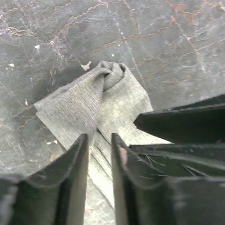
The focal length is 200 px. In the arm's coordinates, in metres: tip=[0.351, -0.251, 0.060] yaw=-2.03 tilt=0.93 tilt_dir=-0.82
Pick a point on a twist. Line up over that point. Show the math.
Twist: pixel (110, 75)
Going straight down, the gripper lands at: (90, 135)
Gap right in the picture ≈ 0.018 m
Gap up in the picture ≈ 0.049 m
Picture right, in the arm's axes = (cos(yaw), sin(yaw)) = (cos(-2.03), sin(-2.03)) = (-0.443, -0.896)
Picture up, in the arm's axes = (-sin(yaw), cos(yaw)) = (0.896, -0.443)
Move = gap right · picture right + gap up · picture up = 0.018 · (-0.443, -0.896) + 0.049 · (0.896, -0.443) = (0.036, -0.038) m
Target = tip + move = (0.351, -0.251) + (0.036, -0.038) = (0.387, -0.289) m
Distance to move = √(0.036² + (-0.038)²) = 0.052 m
Lined up before moving (within 0.02 m)? 0.052 ≥ 0.02, so no
